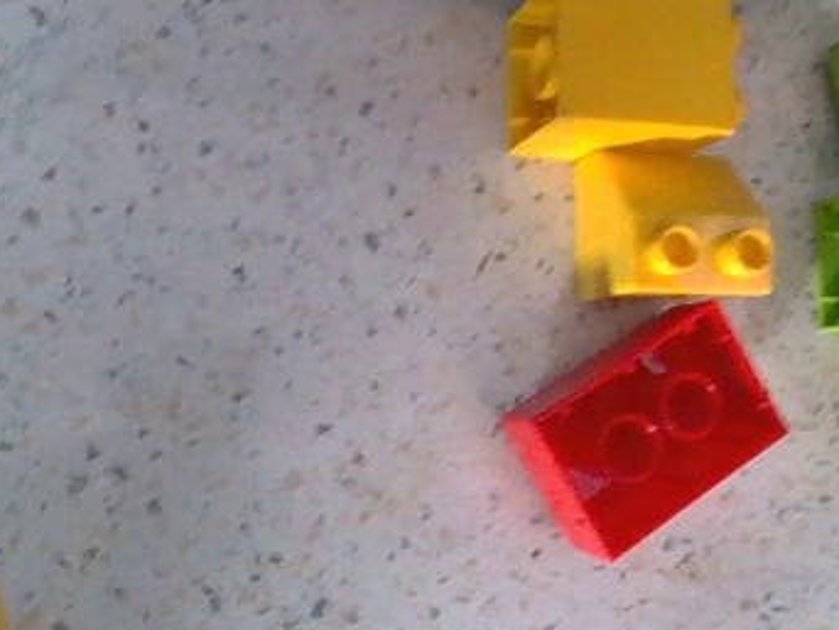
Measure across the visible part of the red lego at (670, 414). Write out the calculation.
Real size: about 5.0 cm
Opposite edges: (545, 495), (749, 365)
Size in pixels = sqrt((749 - 545)^2 + (495 - 365)^2) = 242 px
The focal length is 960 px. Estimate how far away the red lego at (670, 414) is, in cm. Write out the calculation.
Depth = focal length * real size / size in pixels = 960 * 5.0 / 242 = 19.8 cm
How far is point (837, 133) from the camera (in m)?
0.236
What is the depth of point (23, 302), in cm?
18.2
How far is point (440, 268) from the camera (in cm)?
20.5
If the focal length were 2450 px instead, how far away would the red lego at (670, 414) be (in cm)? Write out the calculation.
Depth = focal length * real size / size in pixels = 2450 * 5.0 / 242 = 50.6 cm
